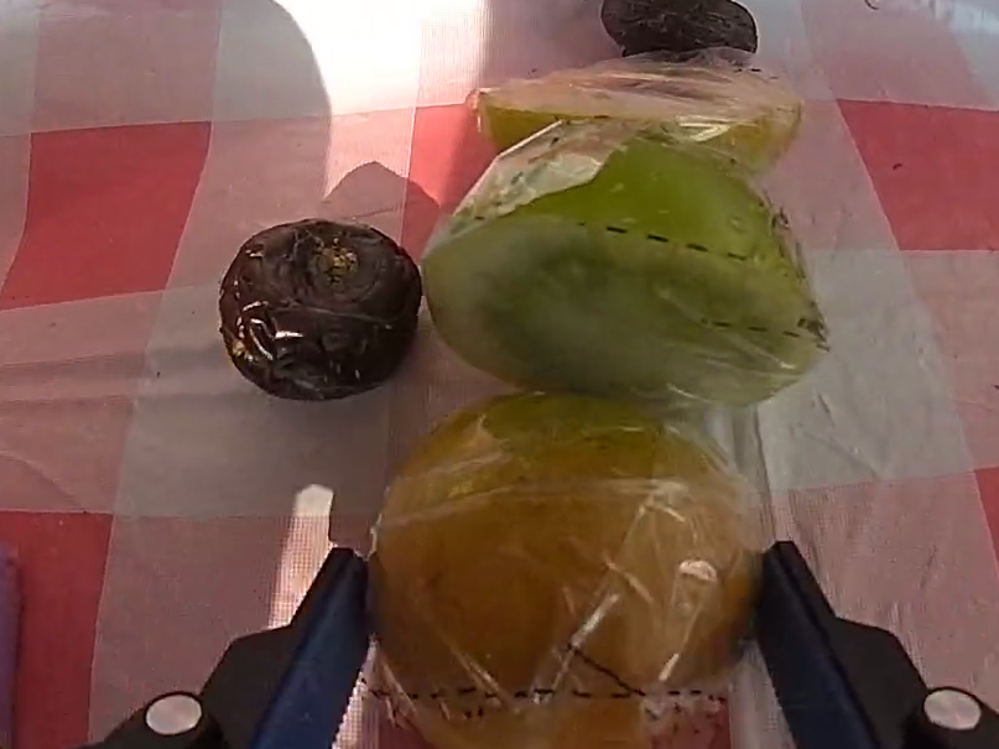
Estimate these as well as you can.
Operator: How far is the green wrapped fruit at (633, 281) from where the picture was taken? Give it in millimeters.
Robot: 98mm.
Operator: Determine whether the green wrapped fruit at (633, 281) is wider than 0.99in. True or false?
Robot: True.
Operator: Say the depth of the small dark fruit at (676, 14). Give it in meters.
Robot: 0.168m.
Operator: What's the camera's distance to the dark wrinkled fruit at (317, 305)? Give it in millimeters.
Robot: 126mm.
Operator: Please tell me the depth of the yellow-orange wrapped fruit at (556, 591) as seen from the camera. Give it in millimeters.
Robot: 93mm.
